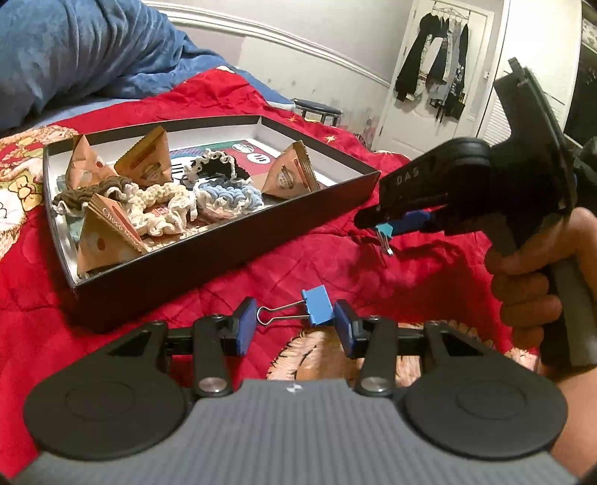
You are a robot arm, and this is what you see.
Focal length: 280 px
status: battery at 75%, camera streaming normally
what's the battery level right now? 75%
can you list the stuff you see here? i can see two grippers, a hand, blue clips, a black-sided box with triangular packets and chunky yarn loops, a red blanket, a blue cover, a small stool and clothes hanging on a white door.
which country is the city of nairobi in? nairobi is in kenya.
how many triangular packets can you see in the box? there are four triangular packets in the box.
Can you tell if the spot at x=198, y=309 is closer to the camera than the spot at x=343, y=97? Yep
Check whether the spot at x=333, y=202 lies at a greater depth than the blue binder clip at x=317, y=310. Yep
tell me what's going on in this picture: a gripper's two jaws are around a small clip above a red quilted blanket, while a hand on the right holds another black gripper with its own clip. an open box of packets and knitted-looking loops sits on the blanket. behind it there's a blue cover and a white door with clothes hanging on it.
